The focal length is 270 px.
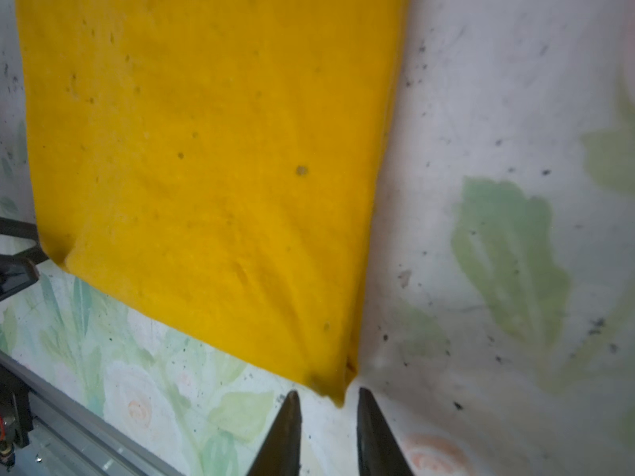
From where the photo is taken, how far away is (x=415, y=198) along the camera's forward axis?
0.297ft

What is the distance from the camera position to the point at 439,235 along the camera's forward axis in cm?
8.8

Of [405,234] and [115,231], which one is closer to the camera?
[405,234]

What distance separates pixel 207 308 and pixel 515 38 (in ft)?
0.493

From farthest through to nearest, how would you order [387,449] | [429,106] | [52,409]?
[52,409], [429,106], [387,449]

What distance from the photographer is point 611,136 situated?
0.067 m

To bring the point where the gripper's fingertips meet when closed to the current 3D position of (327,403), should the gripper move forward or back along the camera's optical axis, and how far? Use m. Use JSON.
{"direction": "forward", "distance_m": 0.023}

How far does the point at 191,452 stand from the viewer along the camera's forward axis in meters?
0.167

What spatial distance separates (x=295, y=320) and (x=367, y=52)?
0.304 ft

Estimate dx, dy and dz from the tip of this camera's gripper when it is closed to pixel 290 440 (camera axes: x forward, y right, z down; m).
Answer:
(-0.024, -0.010, -0.005)

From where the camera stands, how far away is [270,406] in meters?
0.131

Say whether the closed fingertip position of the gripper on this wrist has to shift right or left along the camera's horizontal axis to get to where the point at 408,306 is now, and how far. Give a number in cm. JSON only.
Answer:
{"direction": "right", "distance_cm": 3.0}

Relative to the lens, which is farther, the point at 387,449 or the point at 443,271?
the point at 443,271

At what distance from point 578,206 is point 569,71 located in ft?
0.111

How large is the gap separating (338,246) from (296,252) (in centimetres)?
1.7

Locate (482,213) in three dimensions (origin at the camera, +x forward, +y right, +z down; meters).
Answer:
(0.082, 0.052, -0.007)

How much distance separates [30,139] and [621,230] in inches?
12.12

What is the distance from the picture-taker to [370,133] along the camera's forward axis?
0.090m

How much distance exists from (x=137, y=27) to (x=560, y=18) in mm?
167

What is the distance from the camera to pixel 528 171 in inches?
2.98

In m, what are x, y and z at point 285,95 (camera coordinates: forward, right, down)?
(0.099, -0.011, -0.047)

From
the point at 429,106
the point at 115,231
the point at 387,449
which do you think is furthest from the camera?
the point at 115,231

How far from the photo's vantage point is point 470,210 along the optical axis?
8.3cm

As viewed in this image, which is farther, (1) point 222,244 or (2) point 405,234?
(1) point 222,244

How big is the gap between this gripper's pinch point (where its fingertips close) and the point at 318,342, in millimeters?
20

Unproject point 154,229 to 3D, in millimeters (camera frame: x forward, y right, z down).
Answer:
(144, -85, -4)

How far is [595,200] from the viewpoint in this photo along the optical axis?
0.228 feet
